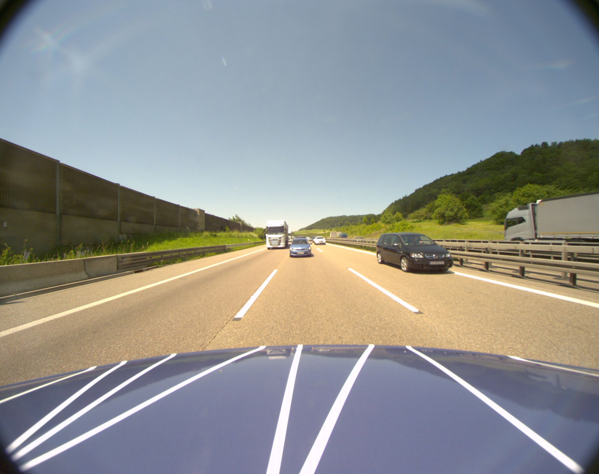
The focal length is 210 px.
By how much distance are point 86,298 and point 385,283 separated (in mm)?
9420

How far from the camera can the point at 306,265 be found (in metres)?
12.3

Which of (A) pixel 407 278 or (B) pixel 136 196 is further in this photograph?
(B) pixel 136 196

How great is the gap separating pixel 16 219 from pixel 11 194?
1053 mm

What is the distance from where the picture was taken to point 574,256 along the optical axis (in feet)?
18.3

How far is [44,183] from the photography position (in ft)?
34.7

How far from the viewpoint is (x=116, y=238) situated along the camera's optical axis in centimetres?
1588

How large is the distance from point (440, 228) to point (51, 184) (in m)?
61.0

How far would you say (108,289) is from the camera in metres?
7.48

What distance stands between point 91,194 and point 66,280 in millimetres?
8812

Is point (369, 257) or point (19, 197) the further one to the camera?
point (369, 257)

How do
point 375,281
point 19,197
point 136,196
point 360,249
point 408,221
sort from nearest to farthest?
point 375,281 < point 19,197 < point 136,196 < point 360,249 < point 408,221

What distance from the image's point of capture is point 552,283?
6.91m

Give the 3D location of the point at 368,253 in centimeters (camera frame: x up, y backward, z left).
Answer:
(-145, -1886, -621)

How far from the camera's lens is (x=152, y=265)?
39.3 feet

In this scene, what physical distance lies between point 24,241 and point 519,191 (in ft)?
278

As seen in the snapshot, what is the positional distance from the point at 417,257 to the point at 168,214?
2476 centimetres

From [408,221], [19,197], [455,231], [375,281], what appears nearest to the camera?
[375,281]

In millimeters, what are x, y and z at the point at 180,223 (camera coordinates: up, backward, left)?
(1624, -26398, 14754)

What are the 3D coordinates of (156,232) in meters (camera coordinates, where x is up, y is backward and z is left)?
(0.45, -20.32, 13.70)

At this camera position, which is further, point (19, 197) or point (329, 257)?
point (329, 257)

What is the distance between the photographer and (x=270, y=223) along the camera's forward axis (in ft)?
93.9

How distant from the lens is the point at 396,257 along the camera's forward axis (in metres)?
9.15
